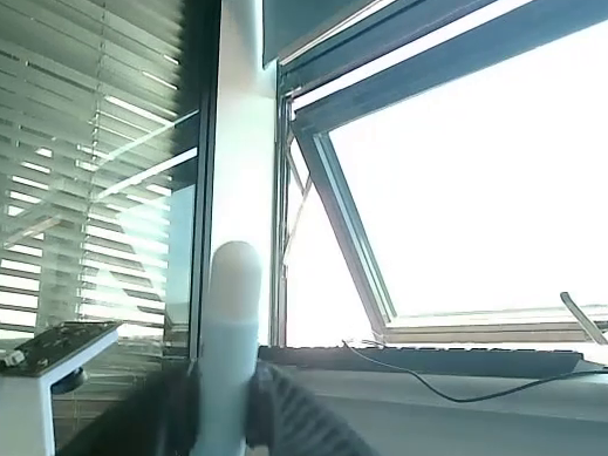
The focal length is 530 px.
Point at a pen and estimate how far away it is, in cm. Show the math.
Position in the image: (223, 345)
Endpoints: (199, 396), (246, 401)
Size in pixels = sqrt((246 - 199)^2 + (401 - 396)^2) = 47 px
Physical size ≈ 1.1 cm
Distance from the camera = focal length * physical size / size in pixels = 530 * 1.1 / 47 = 12.4 cm
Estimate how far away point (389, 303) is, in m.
1.013
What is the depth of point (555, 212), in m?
0.792
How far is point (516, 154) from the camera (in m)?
0.825
